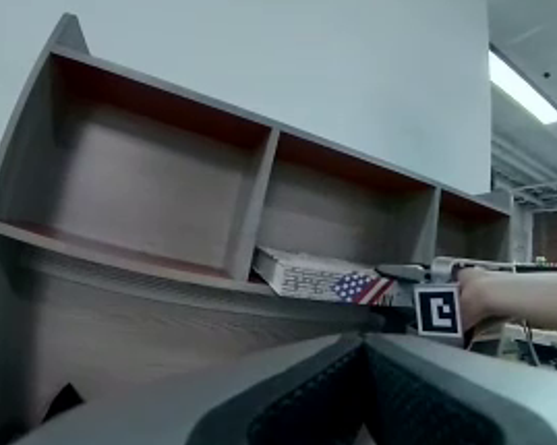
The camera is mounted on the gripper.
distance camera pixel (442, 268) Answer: 0.362 m
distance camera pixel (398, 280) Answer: 0.418 m
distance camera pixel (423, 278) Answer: 0.380 m
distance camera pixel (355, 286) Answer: 0.414 m
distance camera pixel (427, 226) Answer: 0.557 m
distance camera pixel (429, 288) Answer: 0.318 m
